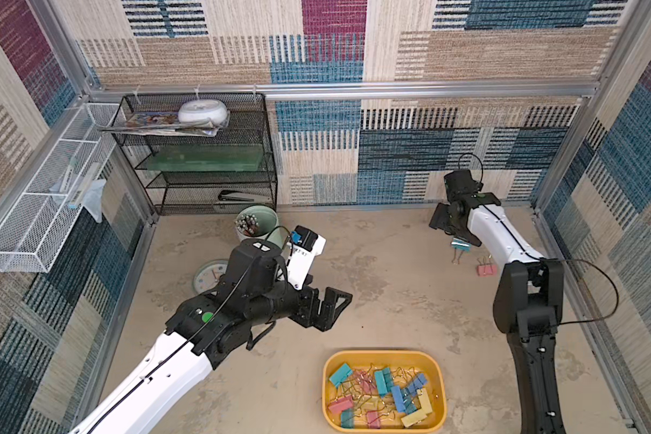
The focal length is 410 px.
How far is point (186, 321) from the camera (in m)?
0.499
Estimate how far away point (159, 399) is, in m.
0.448
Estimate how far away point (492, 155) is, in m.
1.139
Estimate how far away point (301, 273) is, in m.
0.627
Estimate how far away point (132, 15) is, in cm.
83.0
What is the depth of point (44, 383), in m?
0.811
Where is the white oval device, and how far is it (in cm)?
(198, 112), 90.5 cm
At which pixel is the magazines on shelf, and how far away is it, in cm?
(138, 122), 92.7 cm
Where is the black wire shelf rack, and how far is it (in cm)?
(194, 153), 101.1 cm
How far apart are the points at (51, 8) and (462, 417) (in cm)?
116.6
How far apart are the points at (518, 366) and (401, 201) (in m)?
0.678
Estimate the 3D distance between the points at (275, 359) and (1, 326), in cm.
51.4
